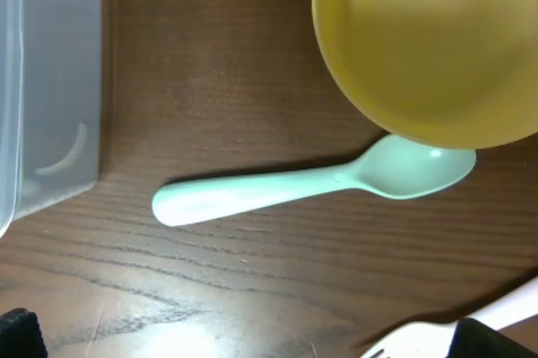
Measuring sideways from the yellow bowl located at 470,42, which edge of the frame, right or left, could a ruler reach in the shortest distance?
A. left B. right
B.
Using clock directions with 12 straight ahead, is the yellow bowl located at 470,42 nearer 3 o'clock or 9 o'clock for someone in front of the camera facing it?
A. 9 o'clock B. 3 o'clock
A.
